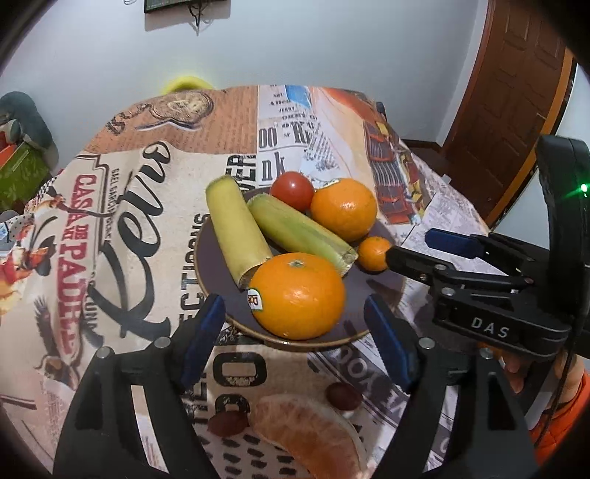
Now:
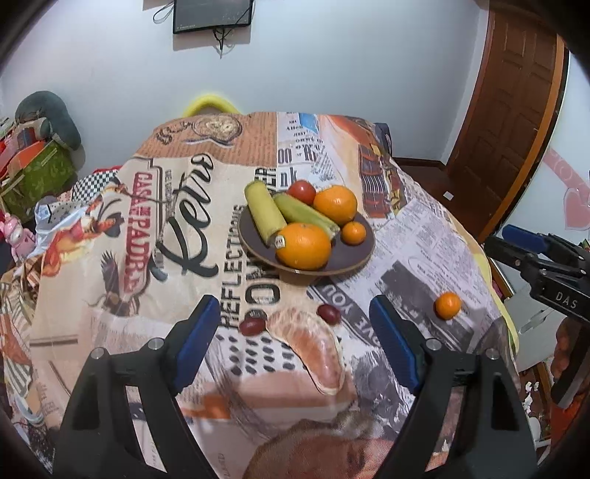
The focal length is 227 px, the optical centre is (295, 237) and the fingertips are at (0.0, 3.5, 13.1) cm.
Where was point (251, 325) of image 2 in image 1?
[226, 422]
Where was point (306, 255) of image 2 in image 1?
[301, 319]
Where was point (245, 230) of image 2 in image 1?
[205, 262]
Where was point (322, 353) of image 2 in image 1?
[337, 462]
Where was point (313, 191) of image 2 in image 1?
[309, 187]
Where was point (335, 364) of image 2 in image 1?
[355, 471]
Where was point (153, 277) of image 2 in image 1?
[85, 341]
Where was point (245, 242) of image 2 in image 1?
[204, 286]
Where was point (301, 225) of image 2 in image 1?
[291, 262]
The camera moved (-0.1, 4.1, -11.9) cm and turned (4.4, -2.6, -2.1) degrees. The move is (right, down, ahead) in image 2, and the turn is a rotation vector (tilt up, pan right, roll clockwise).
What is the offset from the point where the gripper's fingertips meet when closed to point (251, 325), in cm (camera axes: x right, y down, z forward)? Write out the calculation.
Match in image 1: (226, 422)
Lens distortion: too large to triangulate
Depth: about 21.7 cm
Right of the camera: about -4.5 cm
Down from the camera: about 9.0 cm
From the fingertips = (right, down, depth) - fingertips = (-4.5, 9.0, 21.7) - (0.0, 3.5, 13.1) = (-4.5, 5.5, 8.6) cm
If I closed now, would that point be between the fingertips? no
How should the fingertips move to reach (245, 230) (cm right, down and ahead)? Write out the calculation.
Match in image 1: (205, 262)
Lens distortion: small
Corrected for the turn = (205, 262) rotated by (-4.4, 2.6, 2.1) degrees = (215, 276)
Parallax in y = 276 - 230 = 46 px
Pixels from centre = 276 - 237 = 39 px
Depth = (focal length * move down - pixels from centre * move ahead) / parallax = (227 * 4.1 - 39 * (-11.9)) / 46 = (930.7 - (-464.1)) / 46 = 1394.8 / 46 = 30.3 cm
Right of the camera: about -6.9 cm
Down from the camera: about -0.9 cm
From the fingertips = (right, down, depth) - fingertips = (-6.9, -0.9, 30.3) - (0.0, 3.5, 13.1) = (-6.9, -4.4, 17.2) cm
If I closed now, would that point be between the fingertips? no
